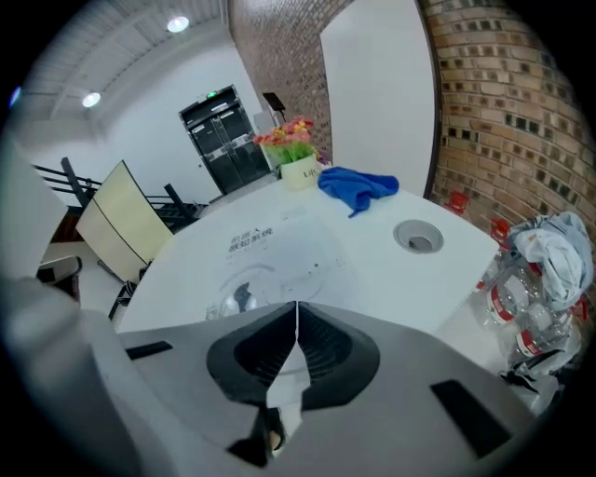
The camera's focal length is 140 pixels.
What's the camera's distance to point 334,251?
A) 402 millimeters
B) 183 millimeters
C) 882 millimeters
D) 83 millimeters

B

Depth of point 344,236 from the viewer?
A) 108 millimeters
B) 197 millimeters

B

How much distance separates the camera from point 342,213?
A) 53 millimeters
B) 239 millimeters
C) 145 millimeters
D) 88 millimeters

B

Ranking point 268,144 and point 231,130 by distance from the camera, which comes out farther?
A) point 231,130
B) point 268,144

A

depth check: point 391,208 beyond point 224,137?
A) Yes
B) No

B

Find the real distance, not the image one, between point 344,236 and point 342,213.
A) 58 millimeters
B) 123 millimeters
C) 259 millimeters
D) 545 millimeters

A

